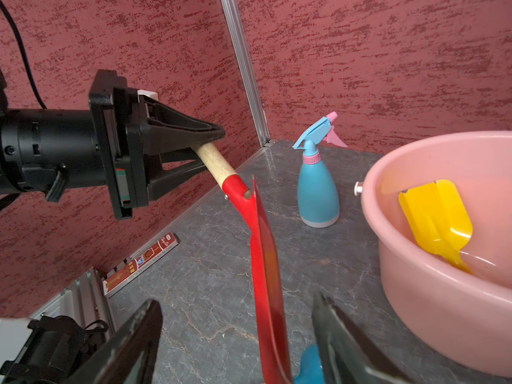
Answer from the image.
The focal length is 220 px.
If this photo is mirrored horizontally, which side of the yellow scoop at (431,203) will the red trowel at (267,316) be on, right or left?
right

Going by the picture, should the yellow scoop at (431,203) be shifted right or left to make it more off-centre?
right

If a fog effect that thickens with distance were added to this image, which of the spray bottle at (318,195) or the red trowel at (267,316) would stay more clearly visible?
the red trowel

